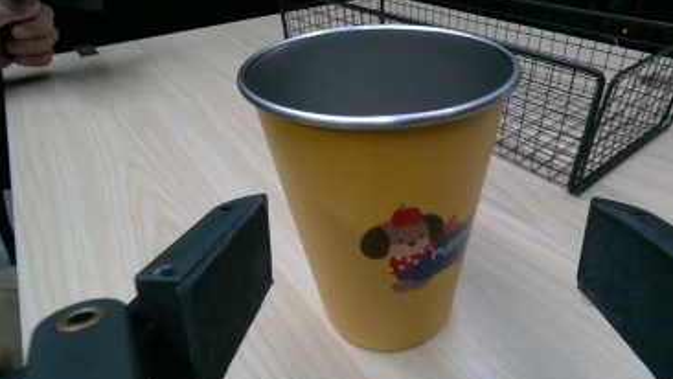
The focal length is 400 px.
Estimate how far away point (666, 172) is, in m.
0.268
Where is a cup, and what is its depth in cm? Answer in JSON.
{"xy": [376, 98], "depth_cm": 17.1}
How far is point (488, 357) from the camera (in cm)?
16.3
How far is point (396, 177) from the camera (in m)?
0.106
